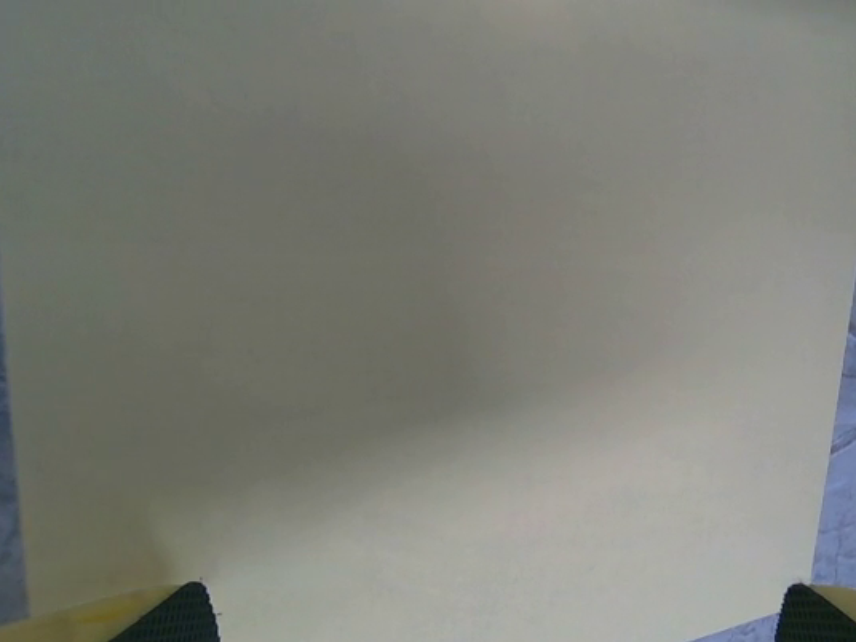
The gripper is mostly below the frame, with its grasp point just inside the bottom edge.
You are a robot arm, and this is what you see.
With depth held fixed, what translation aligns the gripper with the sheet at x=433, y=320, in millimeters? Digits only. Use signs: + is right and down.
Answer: (-12, -33)
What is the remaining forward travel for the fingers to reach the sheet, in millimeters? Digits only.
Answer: 40
